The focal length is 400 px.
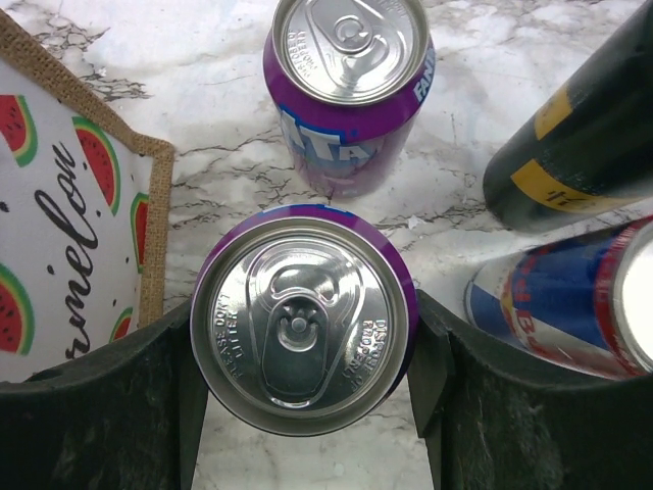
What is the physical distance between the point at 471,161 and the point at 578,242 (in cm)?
11.9

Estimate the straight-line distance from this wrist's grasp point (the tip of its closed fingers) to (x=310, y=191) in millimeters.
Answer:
111

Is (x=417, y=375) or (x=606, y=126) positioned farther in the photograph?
(x=606, y=126)

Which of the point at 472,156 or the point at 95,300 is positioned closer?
the point at 95,300

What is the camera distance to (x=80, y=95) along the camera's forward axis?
0.178 metres

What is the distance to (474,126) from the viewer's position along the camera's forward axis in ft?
0.819

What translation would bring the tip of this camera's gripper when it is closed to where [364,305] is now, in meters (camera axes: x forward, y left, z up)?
(-0.049, -0.016, 0.004)

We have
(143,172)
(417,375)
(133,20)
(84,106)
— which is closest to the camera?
(417,375)

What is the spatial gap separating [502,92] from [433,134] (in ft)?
0.173

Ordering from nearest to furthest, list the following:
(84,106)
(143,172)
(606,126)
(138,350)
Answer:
(138,350), (606,126), (84,106), (143,172)

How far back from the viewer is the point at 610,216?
0.240 m

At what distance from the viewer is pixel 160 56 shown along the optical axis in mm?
262

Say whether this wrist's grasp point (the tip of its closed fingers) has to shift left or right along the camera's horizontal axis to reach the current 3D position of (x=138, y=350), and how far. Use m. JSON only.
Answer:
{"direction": "left", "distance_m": 0.034}

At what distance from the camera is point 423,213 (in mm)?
243

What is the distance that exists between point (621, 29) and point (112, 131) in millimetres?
218

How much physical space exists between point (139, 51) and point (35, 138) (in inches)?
5.78

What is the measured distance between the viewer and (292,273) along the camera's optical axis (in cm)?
10.1

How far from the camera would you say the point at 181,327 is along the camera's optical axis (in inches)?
4.29

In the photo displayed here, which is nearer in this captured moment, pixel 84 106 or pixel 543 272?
pixel 543 272

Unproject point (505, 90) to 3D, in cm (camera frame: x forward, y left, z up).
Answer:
(25.2, -11.2, 9.9)

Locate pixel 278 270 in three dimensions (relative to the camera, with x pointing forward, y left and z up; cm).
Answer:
(10.1, 1.3, -0.6)

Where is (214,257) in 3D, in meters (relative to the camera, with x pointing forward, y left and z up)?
(0.101, 0.029, -0.003)

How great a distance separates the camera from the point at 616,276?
107 millimetres

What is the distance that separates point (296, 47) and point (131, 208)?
135 millimetres

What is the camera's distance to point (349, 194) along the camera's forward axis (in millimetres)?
235

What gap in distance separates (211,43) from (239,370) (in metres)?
0.250

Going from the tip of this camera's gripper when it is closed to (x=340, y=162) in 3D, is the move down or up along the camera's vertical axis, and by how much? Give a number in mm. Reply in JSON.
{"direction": "up", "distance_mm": 55}
